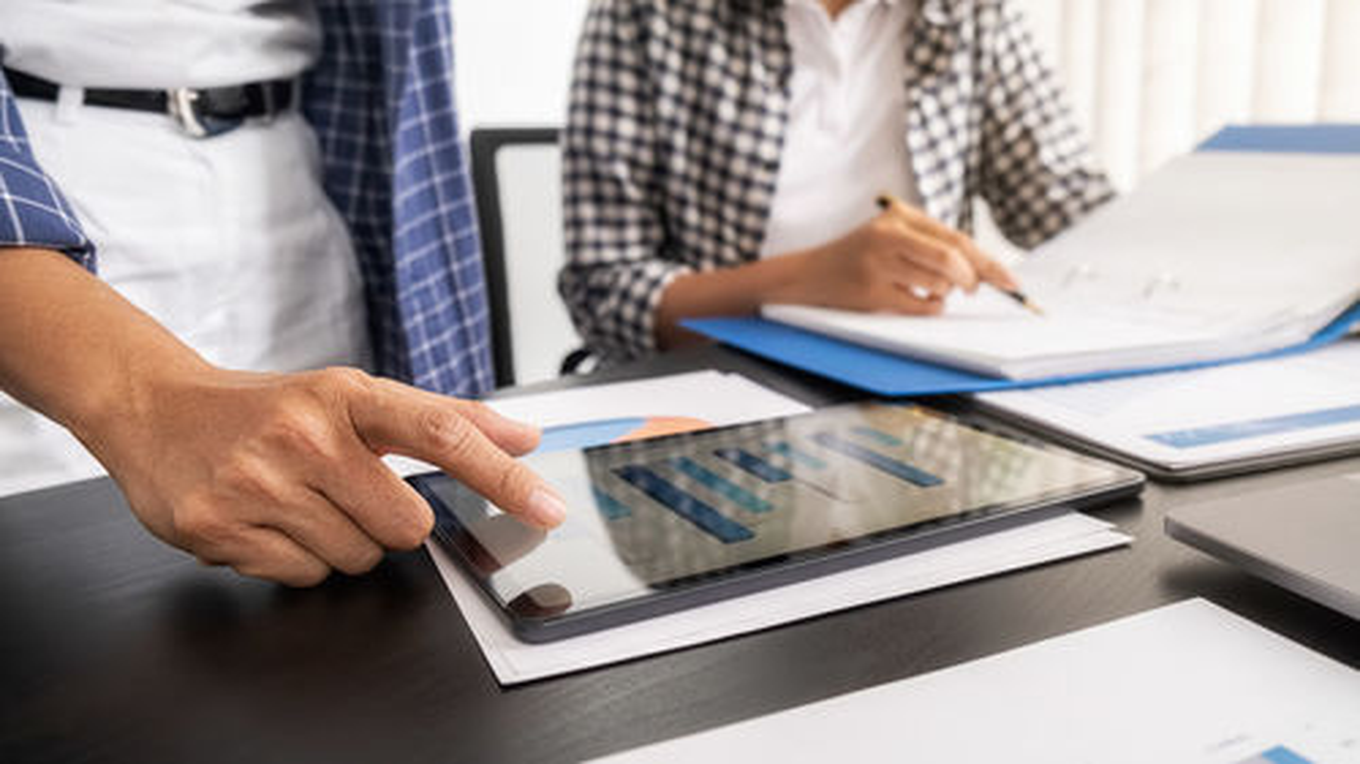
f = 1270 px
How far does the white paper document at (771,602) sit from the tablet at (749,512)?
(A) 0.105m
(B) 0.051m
B
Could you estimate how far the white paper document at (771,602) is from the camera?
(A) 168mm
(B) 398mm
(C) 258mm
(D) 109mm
B
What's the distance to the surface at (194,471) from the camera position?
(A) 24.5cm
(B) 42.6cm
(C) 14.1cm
B
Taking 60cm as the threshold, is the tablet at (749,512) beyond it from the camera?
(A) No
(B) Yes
A
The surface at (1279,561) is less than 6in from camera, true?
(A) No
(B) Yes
A
